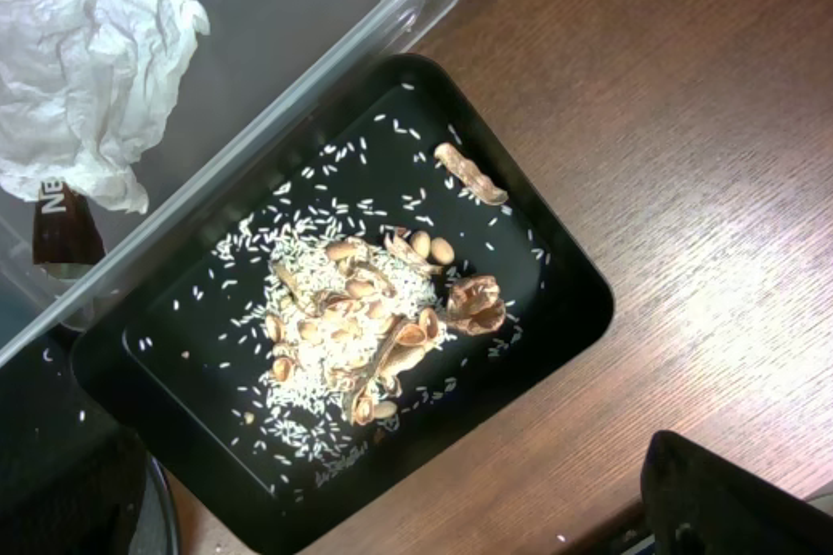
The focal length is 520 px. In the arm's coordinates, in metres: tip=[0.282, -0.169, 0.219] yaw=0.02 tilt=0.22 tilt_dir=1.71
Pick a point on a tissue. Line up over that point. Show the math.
Tissue: pixel (53, 52)
Going straight down, the gripper lands at: (402, 244)
Error right in the image ≈ -0.161 m
Error up in the image ≈ 0.100 m
Image right, in the arm's axes = (cos(yaw), sin(yaw)) = (cos(0.02), sin(0.02)) = (1.000, 0.020)
Image up, in the arm's axes = (-sin(yaw), cos(yaw)) = (-0.020, 1.000)
Move = error right × image right + error up × image up = -0.161 × (1.000, 0.020) + 0.100 × (-0.020, 1.000) = (-0.163, 0.097) m
Goal = tip + move = (0.282, -0.169) + (-0.163, 0.097) = (0.119, -0.072) m
Length of the move = √((-0.163)² + 0.097²) = 0.190 m
Lined up to begin with (within 0.02 m)? 0.190 ≥ 0.02, so no
